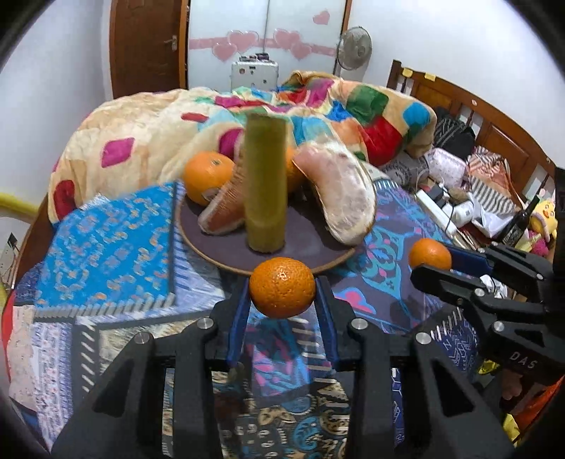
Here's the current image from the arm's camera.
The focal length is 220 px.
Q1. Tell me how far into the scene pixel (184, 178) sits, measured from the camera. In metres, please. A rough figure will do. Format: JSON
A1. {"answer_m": 0.20}

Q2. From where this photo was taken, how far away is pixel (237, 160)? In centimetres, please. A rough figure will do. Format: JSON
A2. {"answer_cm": 18}

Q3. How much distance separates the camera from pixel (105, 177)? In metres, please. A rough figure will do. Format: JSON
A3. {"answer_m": 0.37}

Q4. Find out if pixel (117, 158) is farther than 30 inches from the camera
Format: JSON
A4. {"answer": false}

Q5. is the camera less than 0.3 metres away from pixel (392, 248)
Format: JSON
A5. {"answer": true}

